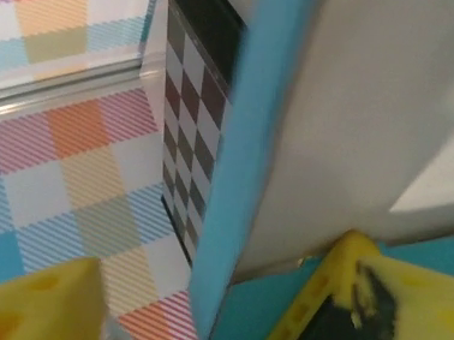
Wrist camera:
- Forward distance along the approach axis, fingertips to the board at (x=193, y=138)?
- Approximately 321 mm.
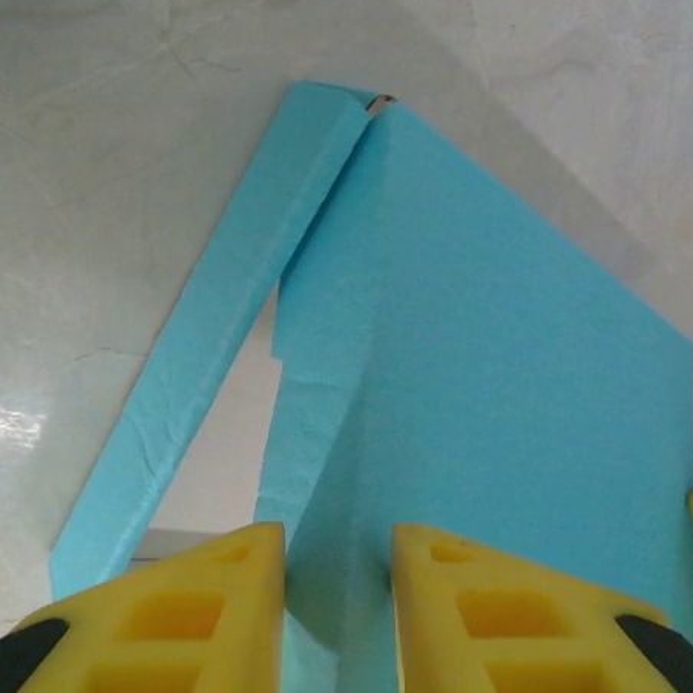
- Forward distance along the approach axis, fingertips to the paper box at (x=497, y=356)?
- Approximately 50 mm.
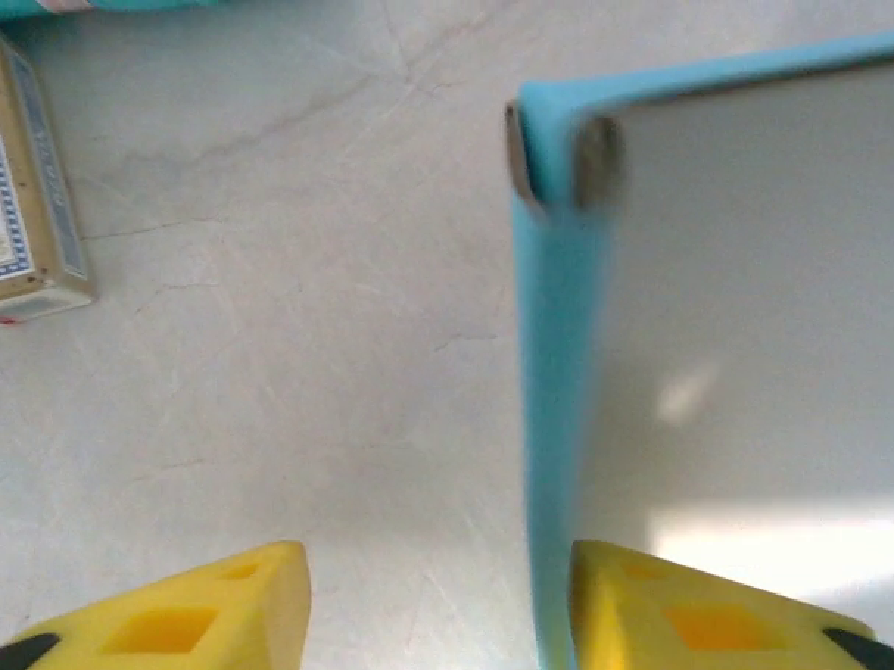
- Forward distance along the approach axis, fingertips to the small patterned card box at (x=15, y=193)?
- Approximately 52 mm.
